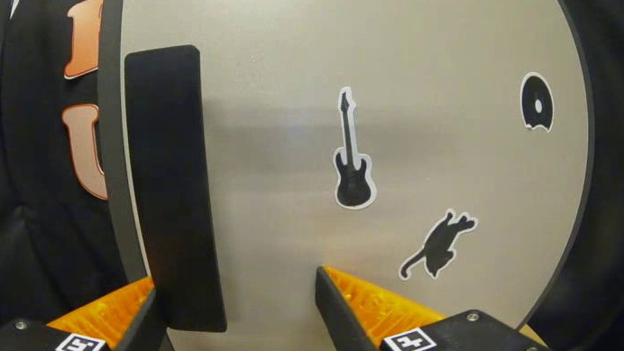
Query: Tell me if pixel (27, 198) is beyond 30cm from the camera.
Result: yes
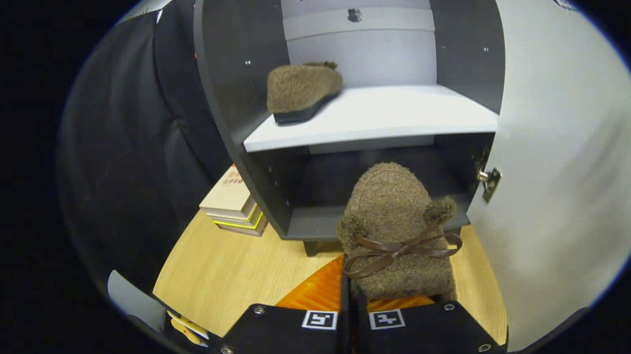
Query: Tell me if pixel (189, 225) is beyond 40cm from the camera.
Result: yes
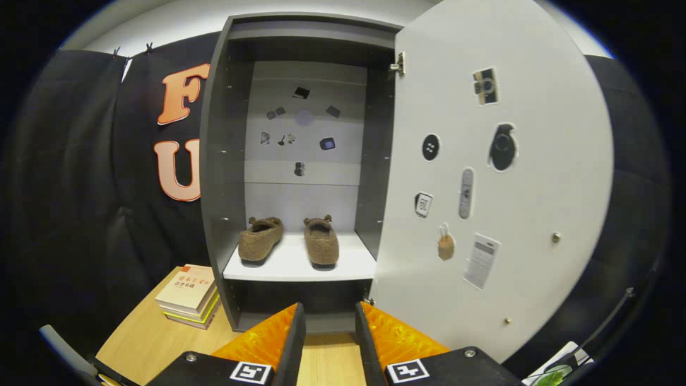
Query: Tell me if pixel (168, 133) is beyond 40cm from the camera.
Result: yes
